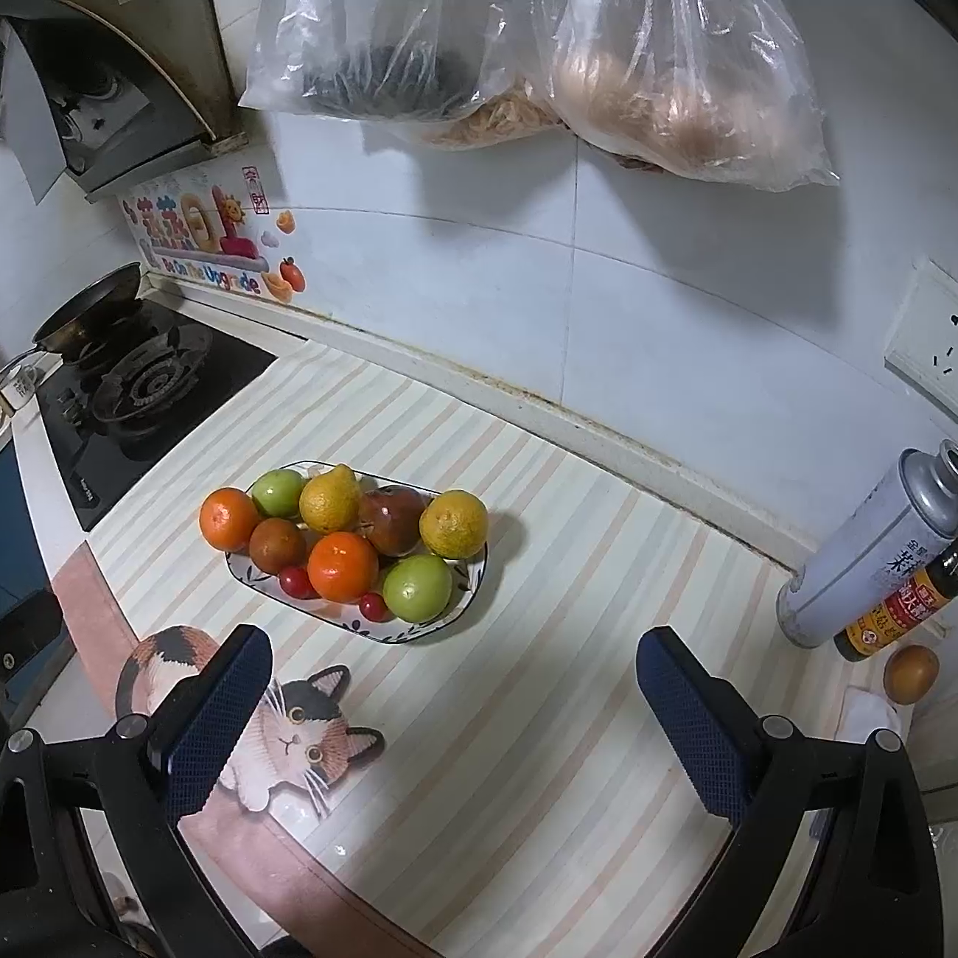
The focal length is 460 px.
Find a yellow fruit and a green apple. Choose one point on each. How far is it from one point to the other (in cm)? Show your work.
Yellow fruit: pixel (453, 527), depth ≈ 36.3 cm
Green apple: pixel (416, 590), depth ≈ 35.8 cm
Gap in the image plane ≈ 5.8 cm
Depth gap = 36.3 − 35.8 = 0.5 cm
Straight-line distance = √(gap in the image plane² + depth gap²) = √(5.8² + 0.5²) = 5.8 cm
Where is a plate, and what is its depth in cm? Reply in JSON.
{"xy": [469, 570], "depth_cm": 40.4}
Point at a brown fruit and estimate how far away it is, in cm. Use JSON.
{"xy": [277, 547], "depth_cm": 39.3}
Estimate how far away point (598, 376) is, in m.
0.414
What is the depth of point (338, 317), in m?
0.611
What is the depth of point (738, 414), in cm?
33.4
